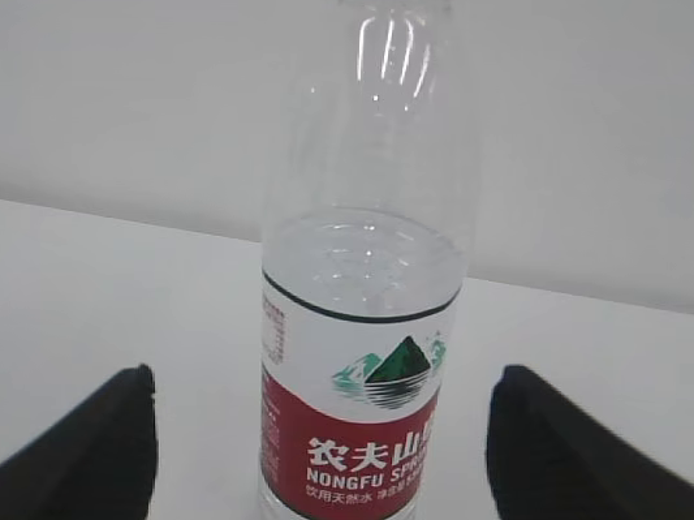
The picture puts pixel (117, 120) at a depth of 43.4 centimeters.
The distance from the camera to pixel (55, 275) is 39.5 centimeters.
The camera's distance to pixel (283, 168) comes out to 43.4 centimeters.
Relative to the camera, pixel (225, 132) sits at a depth of 42.5 centimeters.
The actual distance between pixel (117, 120) and pixel (361, 429) is close to 32.2 centimeters.
From the lens, pixel (587, 33) is about 35.8 centimeters away.
